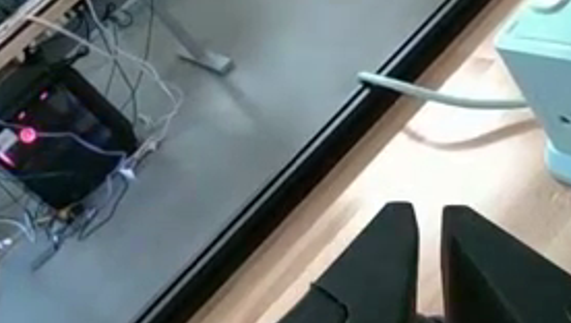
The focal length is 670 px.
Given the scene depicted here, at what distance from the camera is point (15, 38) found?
2.82 metres

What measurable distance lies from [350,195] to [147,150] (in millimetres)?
2761

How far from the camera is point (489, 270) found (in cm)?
7.9

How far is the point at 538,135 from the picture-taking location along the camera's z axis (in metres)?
0.36

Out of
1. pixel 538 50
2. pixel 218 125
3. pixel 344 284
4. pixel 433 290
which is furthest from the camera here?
pixel 218 125

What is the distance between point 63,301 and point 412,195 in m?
2.51

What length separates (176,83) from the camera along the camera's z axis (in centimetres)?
352.1

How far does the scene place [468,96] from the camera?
1.389ft

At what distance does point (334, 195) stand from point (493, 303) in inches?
14.59

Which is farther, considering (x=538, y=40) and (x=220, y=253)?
(x=220, y=253)

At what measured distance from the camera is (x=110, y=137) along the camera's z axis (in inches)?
122.17

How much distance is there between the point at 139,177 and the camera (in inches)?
119.74

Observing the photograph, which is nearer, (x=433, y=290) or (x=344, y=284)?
(x=344, y=284)

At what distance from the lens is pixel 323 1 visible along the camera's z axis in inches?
122.58

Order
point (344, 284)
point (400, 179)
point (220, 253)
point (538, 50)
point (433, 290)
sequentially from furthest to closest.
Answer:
1. point (220, 253)
2. point (400, 179)
3. point (433, 290)
4. point (538, 50)
5. point (344, 284)

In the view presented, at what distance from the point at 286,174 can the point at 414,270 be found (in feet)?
1.24

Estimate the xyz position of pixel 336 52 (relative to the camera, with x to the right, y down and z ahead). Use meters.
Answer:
(0.210, -0.441, 2.692)

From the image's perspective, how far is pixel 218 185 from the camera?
2542 mm

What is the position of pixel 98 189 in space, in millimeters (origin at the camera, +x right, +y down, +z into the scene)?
(-828, 119, 3150)

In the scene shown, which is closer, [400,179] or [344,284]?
[344,284]

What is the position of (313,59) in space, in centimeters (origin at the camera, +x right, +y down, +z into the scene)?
(12.2, -42.6, 276.5)

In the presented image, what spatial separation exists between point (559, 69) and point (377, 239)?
205 millimetres

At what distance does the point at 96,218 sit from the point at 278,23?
1.22m
